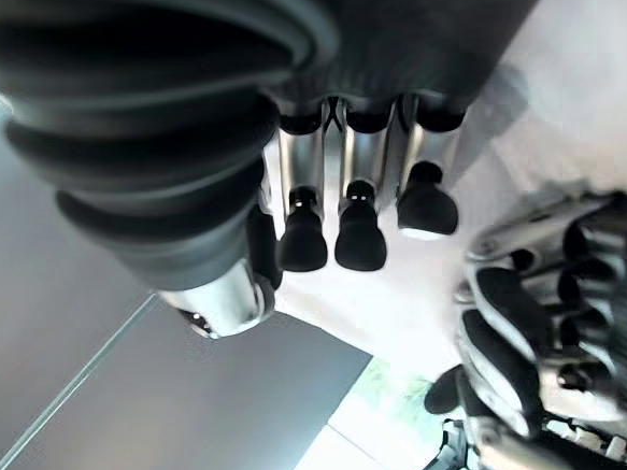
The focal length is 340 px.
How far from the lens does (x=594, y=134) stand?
11.1 cm

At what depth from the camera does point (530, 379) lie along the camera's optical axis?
0.124 m

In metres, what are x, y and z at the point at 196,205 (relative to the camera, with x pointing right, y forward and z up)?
(-0.023, 0.068, 0.006)

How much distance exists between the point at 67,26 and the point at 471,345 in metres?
0.155

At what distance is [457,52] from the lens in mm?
88

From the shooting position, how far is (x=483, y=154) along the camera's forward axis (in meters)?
0.138

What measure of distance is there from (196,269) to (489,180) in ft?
0.398

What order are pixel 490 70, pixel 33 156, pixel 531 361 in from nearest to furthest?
pixel 33 156 < pixel 490 70 < pixel 531 361

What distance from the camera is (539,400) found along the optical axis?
12.6 centimetres

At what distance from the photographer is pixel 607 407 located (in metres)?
0.108

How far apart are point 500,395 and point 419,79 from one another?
0.123 meters

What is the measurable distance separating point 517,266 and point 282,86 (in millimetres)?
117

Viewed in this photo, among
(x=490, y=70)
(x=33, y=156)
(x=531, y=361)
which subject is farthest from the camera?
(x=531, y=361)

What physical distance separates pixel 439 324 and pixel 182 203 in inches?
7.97

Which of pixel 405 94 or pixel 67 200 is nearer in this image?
pixel 67 200

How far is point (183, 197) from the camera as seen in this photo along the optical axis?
6.6cm

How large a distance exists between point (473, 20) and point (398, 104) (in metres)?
0.036

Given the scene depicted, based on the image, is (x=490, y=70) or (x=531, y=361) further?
(x=531, y=361)

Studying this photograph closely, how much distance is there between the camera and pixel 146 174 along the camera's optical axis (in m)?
0.057

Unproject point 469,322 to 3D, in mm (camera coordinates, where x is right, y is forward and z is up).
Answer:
(67, 145, -38)

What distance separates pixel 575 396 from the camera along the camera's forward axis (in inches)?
4.62

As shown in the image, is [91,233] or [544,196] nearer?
[91,233]

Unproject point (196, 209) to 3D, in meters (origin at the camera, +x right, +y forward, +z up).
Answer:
(-0.024, 0.068, 0.005)
